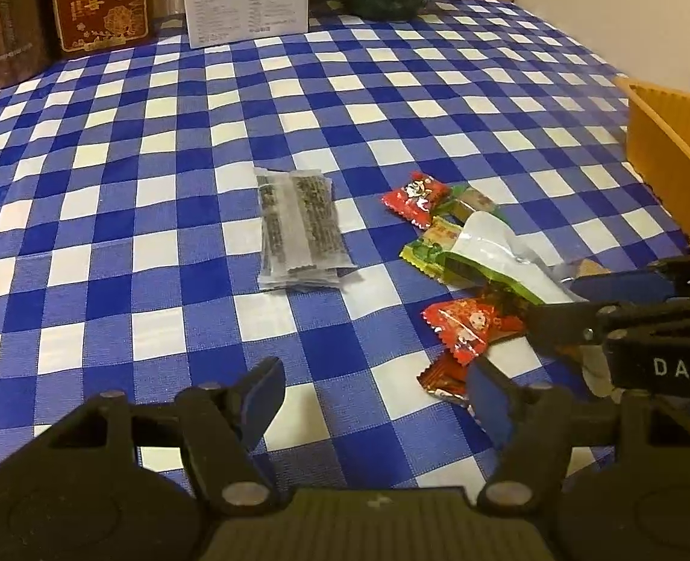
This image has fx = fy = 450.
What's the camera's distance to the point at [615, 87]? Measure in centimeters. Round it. ~44 centimeters.
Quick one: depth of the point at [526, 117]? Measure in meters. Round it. ~0.36 meters.
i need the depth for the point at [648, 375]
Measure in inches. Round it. ~5 inches.
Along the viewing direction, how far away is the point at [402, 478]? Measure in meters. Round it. ~0.17 meters.
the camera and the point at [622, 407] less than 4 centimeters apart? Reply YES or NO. NO.
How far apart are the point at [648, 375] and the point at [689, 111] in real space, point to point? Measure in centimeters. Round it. ~37 centimeters.
